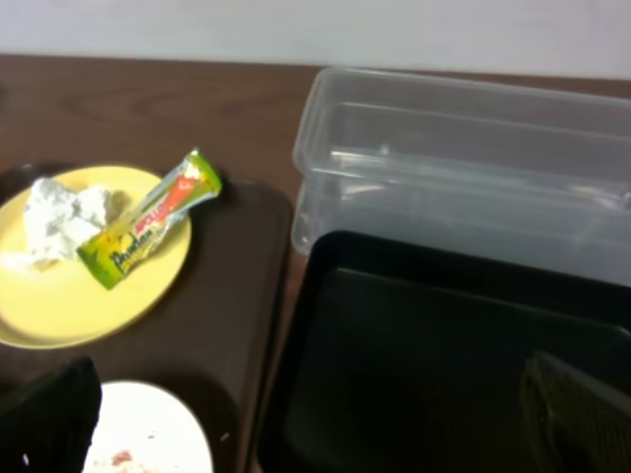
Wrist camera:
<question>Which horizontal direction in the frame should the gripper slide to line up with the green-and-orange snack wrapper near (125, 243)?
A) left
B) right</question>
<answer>A)</answer>
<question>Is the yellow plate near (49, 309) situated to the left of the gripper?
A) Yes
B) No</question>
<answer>A)</answer>
